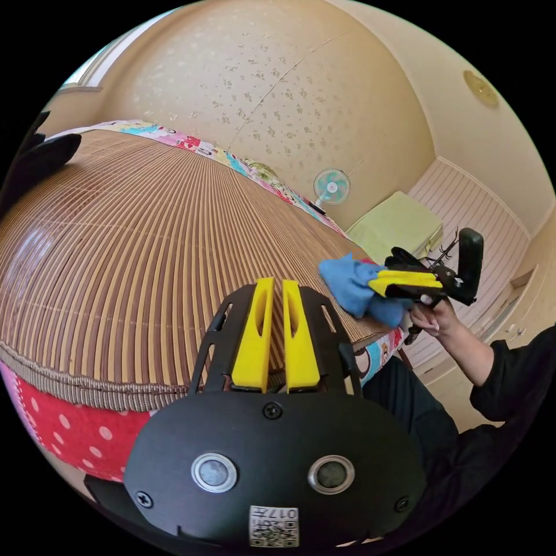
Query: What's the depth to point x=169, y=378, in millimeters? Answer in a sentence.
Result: From the viewpoint of this photo, point x=169, y=378 is 75 mm away.
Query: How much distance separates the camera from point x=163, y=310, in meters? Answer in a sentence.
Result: The range from the camera to point x=163, y=310 is 0.102 m.
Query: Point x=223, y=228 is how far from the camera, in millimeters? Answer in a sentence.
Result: The distance from the camera to point x=223, y=228 is 239 mm.
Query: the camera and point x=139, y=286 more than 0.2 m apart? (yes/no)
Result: no
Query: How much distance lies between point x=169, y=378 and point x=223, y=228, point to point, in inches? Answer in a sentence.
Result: The straight-line distance between point x=169, y=378 and point x=223, y=228 is 8.6 in.
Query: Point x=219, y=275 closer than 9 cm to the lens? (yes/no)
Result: no
